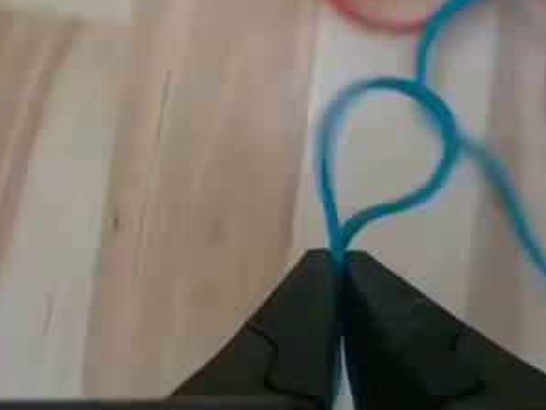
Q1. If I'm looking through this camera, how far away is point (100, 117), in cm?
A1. 13.4 cm.

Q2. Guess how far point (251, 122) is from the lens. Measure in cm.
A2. 13.7 cm.

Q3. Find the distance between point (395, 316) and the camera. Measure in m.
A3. 0.078 m.

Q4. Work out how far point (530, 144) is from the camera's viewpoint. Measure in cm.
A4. 14.2 cm.

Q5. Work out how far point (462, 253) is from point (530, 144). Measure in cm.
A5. 3.1 cm.

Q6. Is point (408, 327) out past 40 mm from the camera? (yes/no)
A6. Yes.

